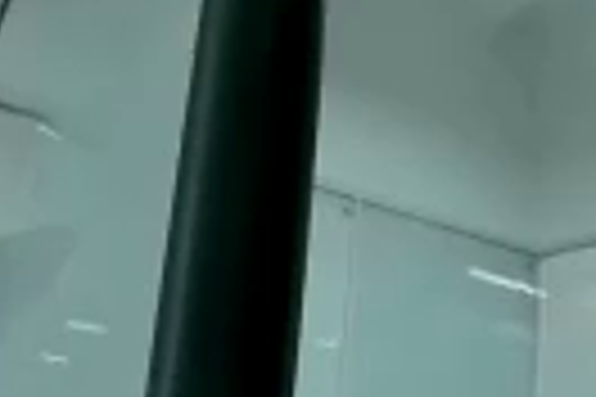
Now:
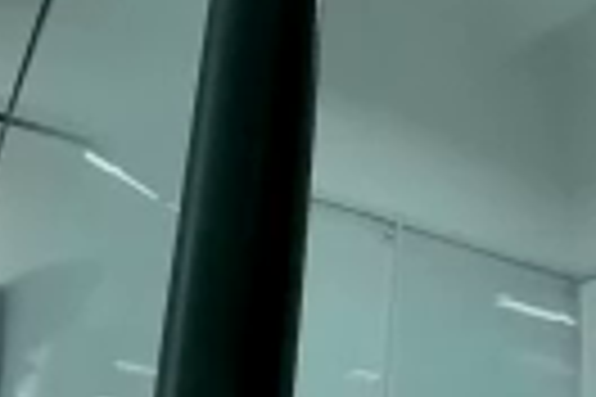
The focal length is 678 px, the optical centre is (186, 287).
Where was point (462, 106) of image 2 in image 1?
[427, 83]
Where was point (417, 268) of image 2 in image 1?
[377, 241]
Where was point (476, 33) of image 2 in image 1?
[444, 12]
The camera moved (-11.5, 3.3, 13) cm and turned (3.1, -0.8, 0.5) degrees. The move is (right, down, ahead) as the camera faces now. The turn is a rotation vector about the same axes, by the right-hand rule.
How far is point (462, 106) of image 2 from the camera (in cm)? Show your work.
Match in image 1: (427, 83)
Lens distortion: too large to triangulate
Depth ≈ 322.0 cm
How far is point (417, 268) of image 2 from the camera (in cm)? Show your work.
Match in image 1: (377, 241)
Lens distortion: too large to triangulate
Depth ≈ 294.5 cm
